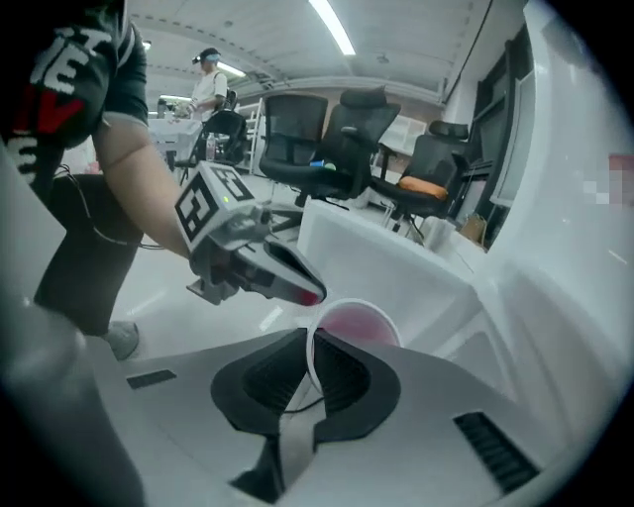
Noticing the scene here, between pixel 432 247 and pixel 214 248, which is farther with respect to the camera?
pixel 432 247

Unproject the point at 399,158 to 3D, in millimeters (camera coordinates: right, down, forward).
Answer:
(1669, -1897, 2461)

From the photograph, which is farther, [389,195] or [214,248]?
[389,195]

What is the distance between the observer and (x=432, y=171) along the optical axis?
92.9cm

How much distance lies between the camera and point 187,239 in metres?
0.13

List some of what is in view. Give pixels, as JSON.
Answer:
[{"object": "cup", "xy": [356, 326]}]

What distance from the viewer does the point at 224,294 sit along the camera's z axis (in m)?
0.18

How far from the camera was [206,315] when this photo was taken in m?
0.42

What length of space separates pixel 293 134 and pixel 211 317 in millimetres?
1276

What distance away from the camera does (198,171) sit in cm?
11.3

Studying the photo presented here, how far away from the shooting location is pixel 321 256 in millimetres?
289

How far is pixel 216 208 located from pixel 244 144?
14.855 feet

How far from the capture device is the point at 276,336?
9.4 cm

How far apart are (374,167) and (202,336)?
3.47 meters

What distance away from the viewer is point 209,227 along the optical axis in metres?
0.12

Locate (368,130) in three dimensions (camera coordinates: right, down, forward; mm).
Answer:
(323, -771, 747)

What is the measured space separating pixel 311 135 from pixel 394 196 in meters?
0.77
